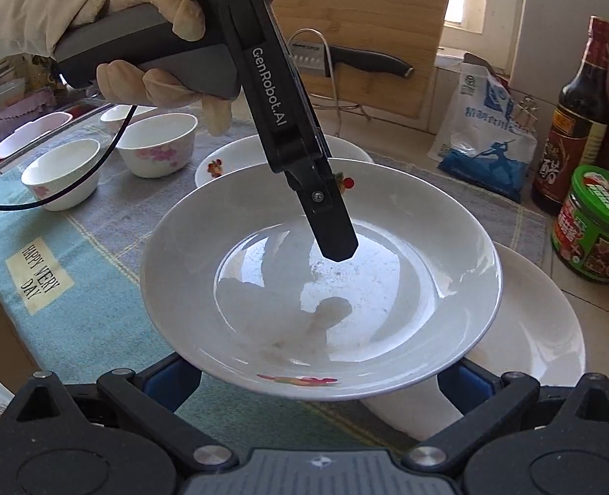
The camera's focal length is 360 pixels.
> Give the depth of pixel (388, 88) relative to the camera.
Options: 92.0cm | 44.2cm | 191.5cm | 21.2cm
44.2cm
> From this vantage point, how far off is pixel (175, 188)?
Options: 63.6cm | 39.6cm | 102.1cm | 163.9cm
39.6cm
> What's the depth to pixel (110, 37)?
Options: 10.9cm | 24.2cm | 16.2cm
16.2cm
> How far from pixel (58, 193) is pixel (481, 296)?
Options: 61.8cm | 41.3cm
41.3cm
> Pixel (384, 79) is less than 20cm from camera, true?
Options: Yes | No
No
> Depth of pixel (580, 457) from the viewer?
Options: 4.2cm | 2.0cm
4.2cm
